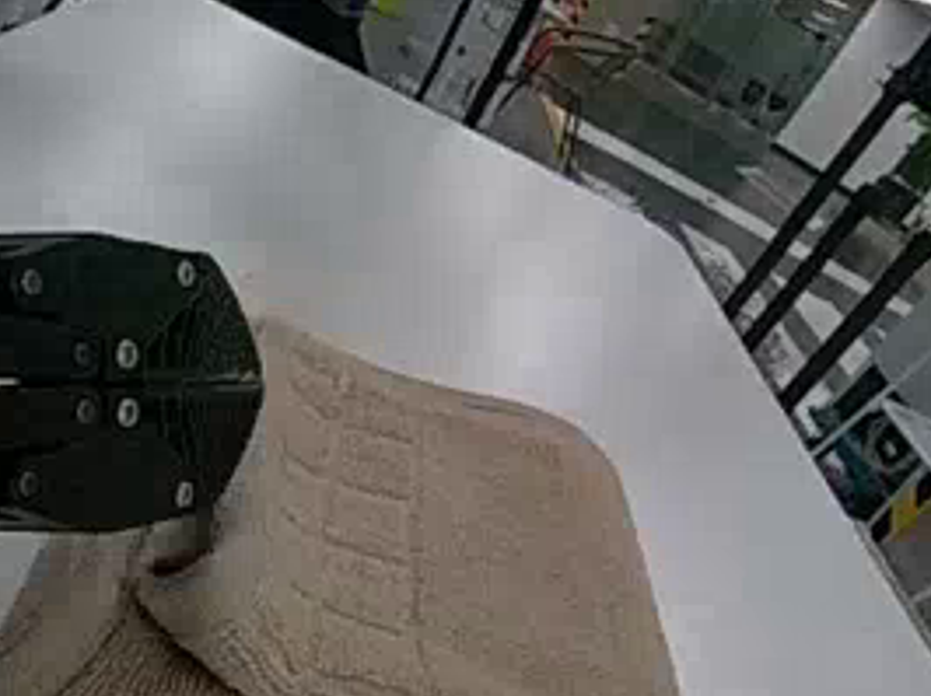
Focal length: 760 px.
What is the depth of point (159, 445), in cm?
16.7
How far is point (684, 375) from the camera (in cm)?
57.4
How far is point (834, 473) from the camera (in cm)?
264.0
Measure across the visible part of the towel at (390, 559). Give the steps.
Physical span ≈ 20.5 cm
Endpoints: (40, 559), (642, 559)
Span in the image = 642 − 40 = 602 px
